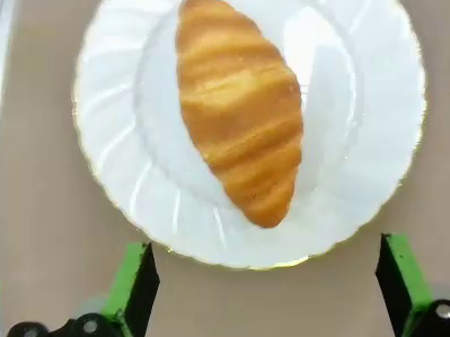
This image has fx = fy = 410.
(1) What is the length of the golden-brown ridged croissant located at [238, 87] at its widest or tallest, whichever is longer (inches)? Round it.
Solution: 5 in or so.
(2) Verify: width of the golden-brown ridged croissant located at [238, 87] > 5.2 in?
Solution: no
(3) Camera-to-white plate located at [338, 25] range (inches)? Round it.
Solution: Approximately 9 in.
(4) Quick one: depth of the golden-brown ridged croissant located at [238, 87] (inches)? Round it.
Solution: It's about 8 in away.
